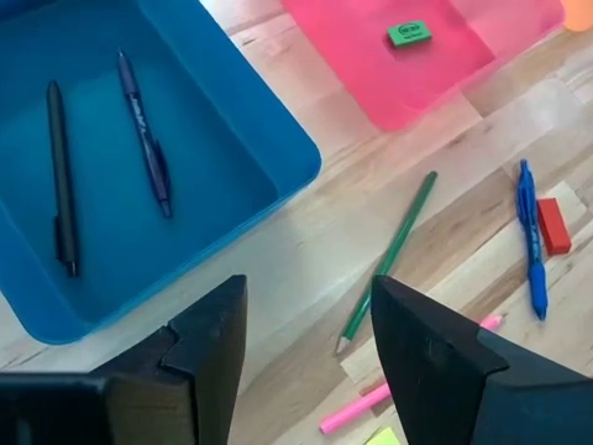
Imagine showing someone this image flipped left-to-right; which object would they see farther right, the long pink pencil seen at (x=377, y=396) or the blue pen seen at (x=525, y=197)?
the long pink pencil
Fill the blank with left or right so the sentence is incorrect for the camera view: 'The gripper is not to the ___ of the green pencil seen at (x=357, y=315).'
left
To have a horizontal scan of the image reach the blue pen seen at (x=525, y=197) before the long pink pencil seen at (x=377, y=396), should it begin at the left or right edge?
right
